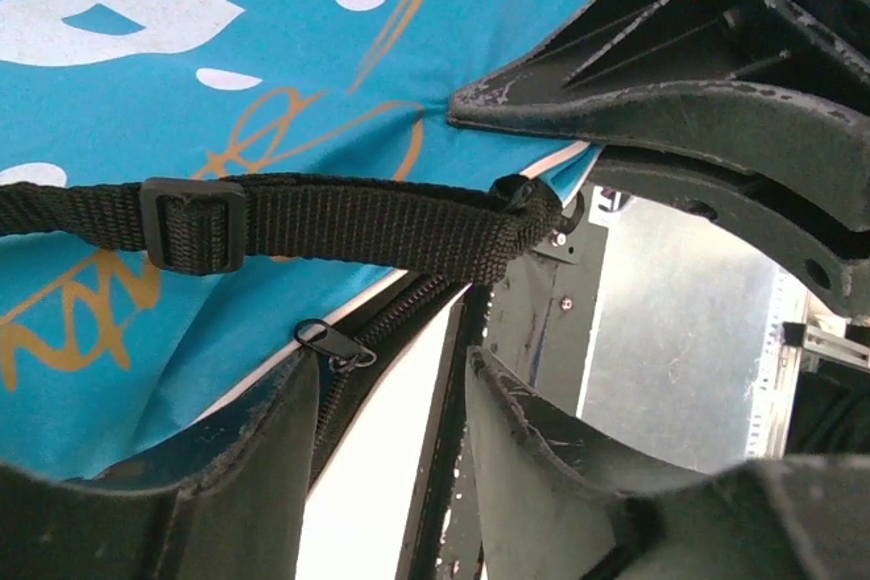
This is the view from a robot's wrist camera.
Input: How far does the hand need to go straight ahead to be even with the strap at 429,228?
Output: 0.4 inches
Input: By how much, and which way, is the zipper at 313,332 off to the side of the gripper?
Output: Left by 0.8 inches
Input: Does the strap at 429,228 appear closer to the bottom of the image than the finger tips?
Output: No
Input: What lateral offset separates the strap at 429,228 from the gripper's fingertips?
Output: Right by 0.4 inches
